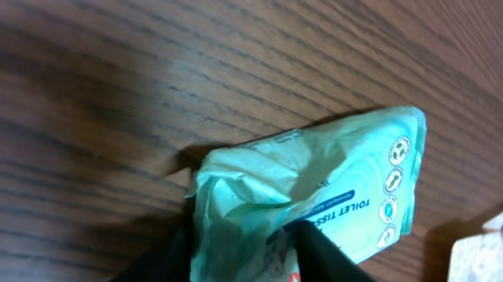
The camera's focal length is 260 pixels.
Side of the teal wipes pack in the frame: right.
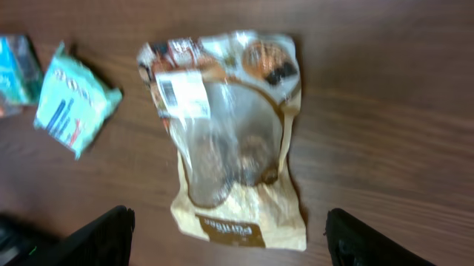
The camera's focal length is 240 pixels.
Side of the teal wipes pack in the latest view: left.
